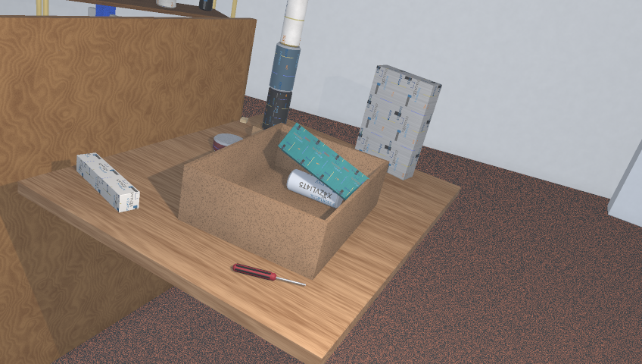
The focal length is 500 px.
what is distance of the spot at (397, 127) to the camera
About 1.41 meters
Need the farther of the can located at (276, 108) and the box located at (322, 161) from the camera.
The can
what is distance of the spot at (288, 201) to the camera
About 1.15 meters
What distance is the spot at (556, 285) from the camera at?
About 2.49 meters
Please tell me the depth of the spot at (369, 103) as seen from the camera.
About 1.45 meters
the depth at the spot at (105, 170)?
About 1.02 meters
Pick the nearer of the spot at (179, 304) and the spot at (269, 233).
The spot at (269, 233)
Q: distance between the spot at (556, 285) and the box located at (322, 161)?
About 1.92 meters
